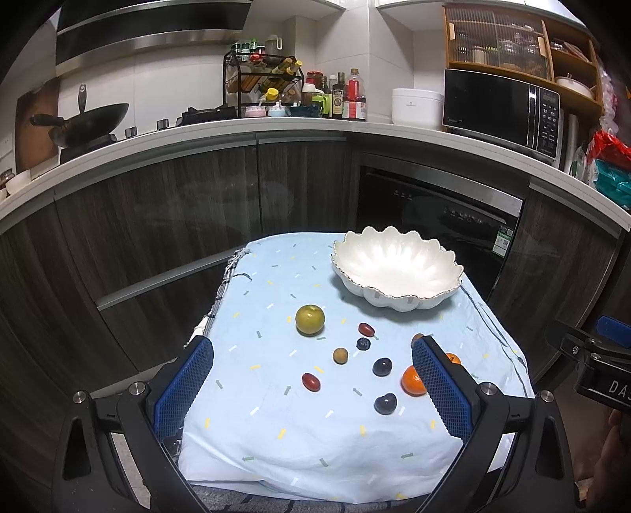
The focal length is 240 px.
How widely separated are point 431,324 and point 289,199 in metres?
0.578

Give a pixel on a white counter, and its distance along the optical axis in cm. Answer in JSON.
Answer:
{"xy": [237, 130], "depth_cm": 53.6}

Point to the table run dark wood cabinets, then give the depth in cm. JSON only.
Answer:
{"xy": [158, 221], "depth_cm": 53.3}

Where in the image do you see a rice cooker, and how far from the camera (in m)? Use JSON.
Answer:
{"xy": [416, 107], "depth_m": 0.750}

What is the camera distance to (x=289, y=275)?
530mm

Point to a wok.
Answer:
(87, 122)

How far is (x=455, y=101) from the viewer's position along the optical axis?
0.580 m

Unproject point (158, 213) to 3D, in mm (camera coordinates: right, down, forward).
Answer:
(-396, -143, 524)

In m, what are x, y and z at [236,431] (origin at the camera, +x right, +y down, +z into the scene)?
(-0.093, 0.201, 0.240)

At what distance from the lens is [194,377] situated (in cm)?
8.4

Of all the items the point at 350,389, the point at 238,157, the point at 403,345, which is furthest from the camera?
the point at 238,157

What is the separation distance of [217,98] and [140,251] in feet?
2.727

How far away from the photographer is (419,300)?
1.211ft

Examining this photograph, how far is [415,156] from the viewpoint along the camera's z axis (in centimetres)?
64.8

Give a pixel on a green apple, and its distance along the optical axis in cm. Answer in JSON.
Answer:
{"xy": [310, 319], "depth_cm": 37.1}

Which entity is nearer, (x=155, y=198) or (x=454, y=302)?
(x=454, y=302)

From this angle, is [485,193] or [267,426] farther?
[485,193]

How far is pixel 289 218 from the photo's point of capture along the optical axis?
80.9 cm

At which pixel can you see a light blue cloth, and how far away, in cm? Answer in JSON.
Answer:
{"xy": [284, 430], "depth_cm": 24.6}

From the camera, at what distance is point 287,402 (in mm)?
281

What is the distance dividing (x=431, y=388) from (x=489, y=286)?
694 millimetres

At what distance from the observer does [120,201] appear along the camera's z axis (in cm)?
44.2

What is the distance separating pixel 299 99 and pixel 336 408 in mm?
1165
